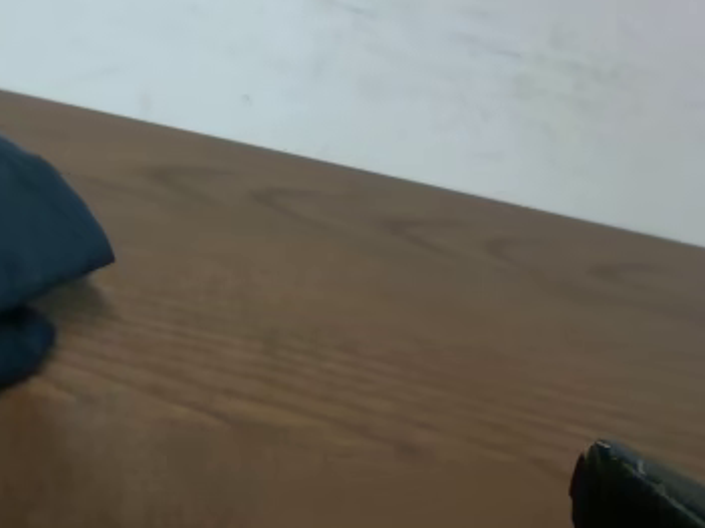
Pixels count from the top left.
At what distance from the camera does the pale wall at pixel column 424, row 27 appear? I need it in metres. 0.571 metres
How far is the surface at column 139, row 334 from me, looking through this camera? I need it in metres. 0.349 metres
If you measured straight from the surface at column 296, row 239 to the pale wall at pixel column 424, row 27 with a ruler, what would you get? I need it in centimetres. 23.0 centimetres
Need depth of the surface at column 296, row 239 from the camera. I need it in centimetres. 48.6 centimetres
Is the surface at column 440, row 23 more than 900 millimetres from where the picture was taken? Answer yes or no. No
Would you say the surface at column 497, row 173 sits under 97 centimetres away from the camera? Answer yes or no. Yes
